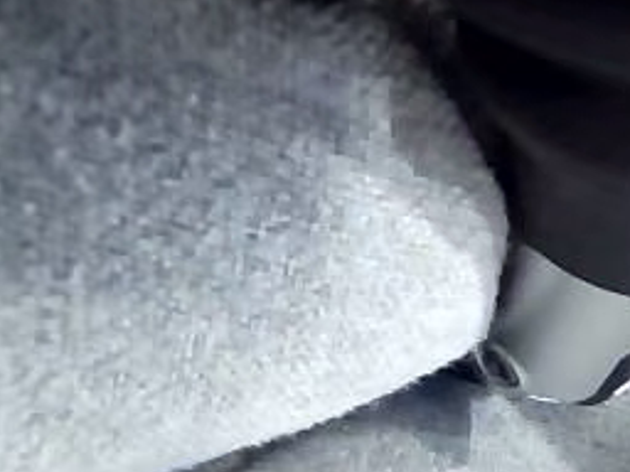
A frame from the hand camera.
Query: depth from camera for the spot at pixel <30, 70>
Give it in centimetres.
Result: Estimated at 6.2 centimetres.
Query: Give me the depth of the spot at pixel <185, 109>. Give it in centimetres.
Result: It's about 6.7 centimetres away.
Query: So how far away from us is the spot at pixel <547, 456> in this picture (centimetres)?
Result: The depth is 9.6 centimetres.
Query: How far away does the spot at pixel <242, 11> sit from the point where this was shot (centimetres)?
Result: It's about 7.1 centimetres away.
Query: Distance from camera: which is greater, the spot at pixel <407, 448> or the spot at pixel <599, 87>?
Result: The spot at pixel <407, 448>.
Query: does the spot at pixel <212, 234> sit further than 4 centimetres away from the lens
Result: yes
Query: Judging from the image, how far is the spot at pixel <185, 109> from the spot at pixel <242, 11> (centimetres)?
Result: The distance is about 1.2 centimetres.
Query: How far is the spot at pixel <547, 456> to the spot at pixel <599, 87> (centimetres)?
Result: Looks like 5.2 centimetres.
